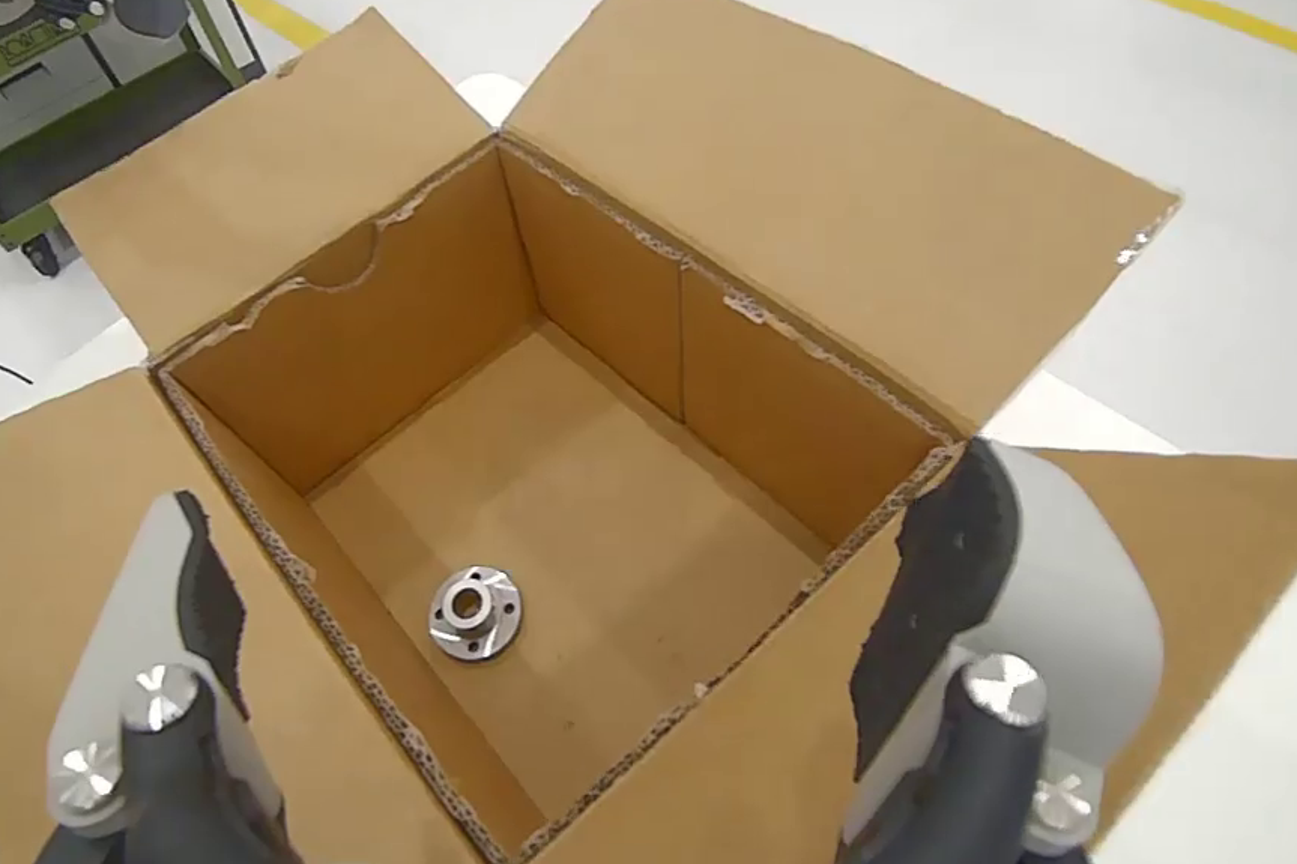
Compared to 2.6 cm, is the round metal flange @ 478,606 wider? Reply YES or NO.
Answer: YES
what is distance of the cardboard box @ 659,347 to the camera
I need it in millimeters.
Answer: 423
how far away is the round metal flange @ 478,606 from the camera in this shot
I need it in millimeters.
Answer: 430
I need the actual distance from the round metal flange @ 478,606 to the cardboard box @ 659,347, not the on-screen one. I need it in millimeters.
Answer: 187
